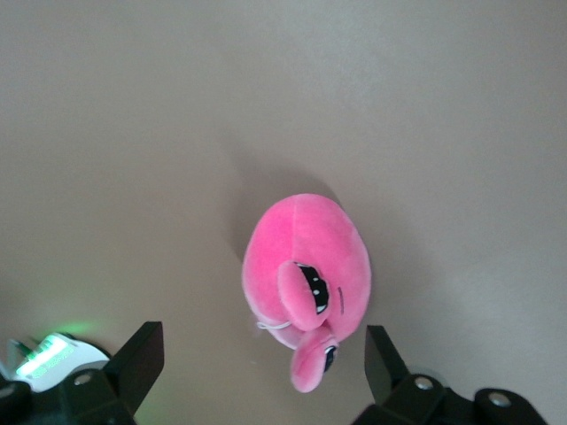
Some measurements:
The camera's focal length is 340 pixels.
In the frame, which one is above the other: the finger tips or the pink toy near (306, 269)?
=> the pink toy near (306, 269)
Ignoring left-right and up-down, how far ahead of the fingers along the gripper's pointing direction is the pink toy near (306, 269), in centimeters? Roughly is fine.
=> 15 cm
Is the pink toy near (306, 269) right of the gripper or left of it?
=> right
